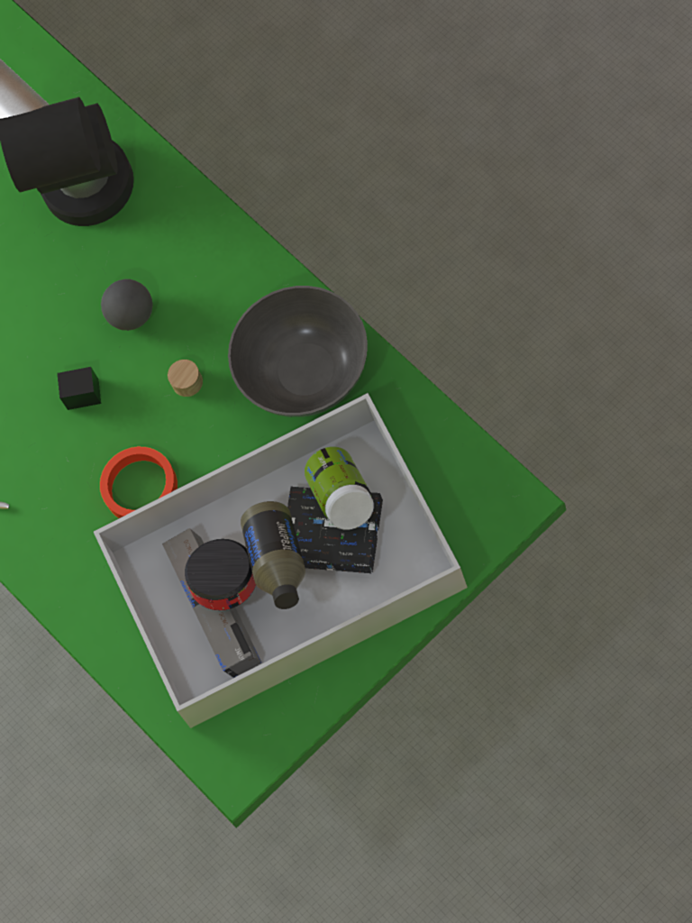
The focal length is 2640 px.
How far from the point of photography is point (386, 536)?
3276 mm

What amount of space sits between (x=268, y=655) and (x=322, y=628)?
73mm

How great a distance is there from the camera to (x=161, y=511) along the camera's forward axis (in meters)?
3.29

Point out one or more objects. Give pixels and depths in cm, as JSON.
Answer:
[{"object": "block", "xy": [78, 388], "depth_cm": 337.5}, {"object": "box", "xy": [331, 539], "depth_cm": 325.8}]

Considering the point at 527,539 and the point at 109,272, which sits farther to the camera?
the point at 109,272

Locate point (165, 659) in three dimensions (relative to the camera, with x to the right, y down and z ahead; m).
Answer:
(-0.223, 0.244, 3.263)

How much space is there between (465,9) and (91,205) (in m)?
1.07

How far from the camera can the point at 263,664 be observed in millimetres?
3164

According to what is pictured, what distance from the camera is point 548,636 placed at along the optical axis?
12.814 ft

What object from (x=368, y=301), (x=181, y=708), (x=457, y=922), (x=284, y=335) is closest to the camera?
(x=181, y=708)

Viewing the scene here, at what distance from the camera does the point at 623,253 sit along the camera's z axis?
13.493 feet

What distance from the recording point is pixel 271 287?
343.0 centimetres

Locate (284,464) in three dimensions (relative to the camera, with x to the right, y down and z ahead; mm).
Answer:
(-78, 4, 3329)

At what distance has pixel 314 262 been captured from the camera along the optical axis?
13.751ft

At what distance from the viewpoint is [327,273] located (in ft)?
13.72

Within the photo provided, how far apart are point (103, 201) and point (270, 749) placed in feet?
2.55

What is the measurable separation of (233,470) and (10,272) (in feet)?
1.50

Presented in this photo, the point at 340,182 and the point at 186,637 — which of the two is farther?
the point at 340,182
